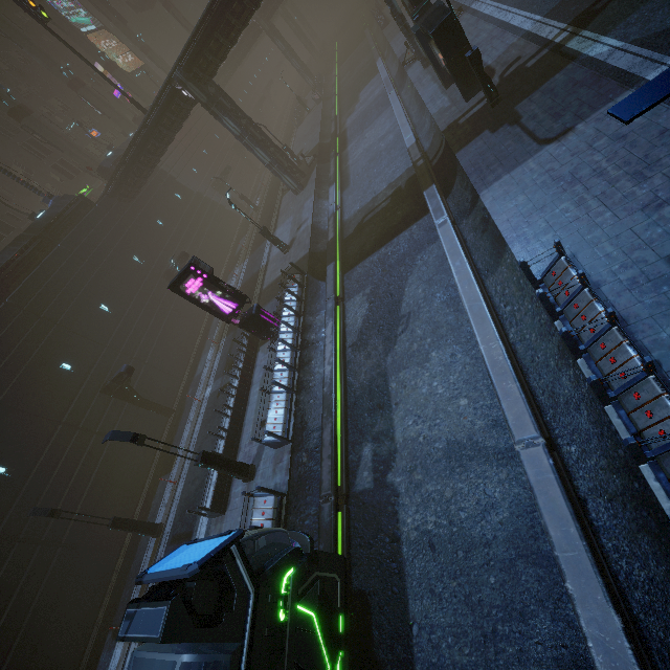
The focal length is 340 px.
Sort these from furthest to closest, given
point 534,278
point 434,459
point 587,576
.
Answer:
point 434,459 > point 534,278 > point 587,576

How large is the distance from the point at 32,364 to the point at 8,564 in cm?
1055

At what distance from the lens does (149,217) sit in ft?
107

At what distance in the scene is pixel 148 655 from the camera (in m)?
6.43

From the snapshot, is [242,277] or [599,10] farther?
[242,277]

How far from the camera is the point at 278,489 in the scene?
41.6ft

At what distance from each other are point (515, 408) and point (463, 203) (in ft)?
32.6

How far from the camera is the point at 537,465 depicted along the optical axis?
7.56 metres

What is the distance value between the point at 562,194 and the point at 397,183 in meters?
11.9

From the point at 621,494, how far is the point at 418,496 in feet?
15.9

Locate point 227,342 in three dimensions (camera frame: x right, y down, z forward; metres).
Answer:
(-7.80, 0.57, 24.36)

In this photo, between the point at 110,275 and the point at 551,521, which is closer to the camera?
the point at 551,521

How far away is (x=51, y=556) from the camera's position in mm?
17328

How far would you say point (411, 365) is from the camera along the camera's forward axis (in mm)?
12562

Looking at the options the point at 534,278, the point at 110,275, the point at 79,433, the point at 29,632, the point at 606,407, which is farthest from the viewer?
the point at 110,275

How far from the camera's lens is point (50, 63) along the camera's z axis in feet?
124

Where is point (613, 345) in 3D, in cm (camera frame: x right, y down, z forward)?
(567, 22, 680)

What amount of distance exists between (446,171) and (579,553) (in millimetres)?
16362

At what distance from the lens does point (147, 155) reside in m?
27.5

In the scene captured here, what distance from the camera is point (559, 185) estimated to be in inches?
414

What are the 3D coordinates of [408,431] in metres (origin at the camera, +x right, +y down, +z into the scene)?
(2.48, 3.25, 11.23)

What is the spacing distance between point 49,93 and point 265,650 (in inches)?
2548

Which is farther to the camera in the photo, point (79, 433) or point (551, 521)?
point (79, 433)
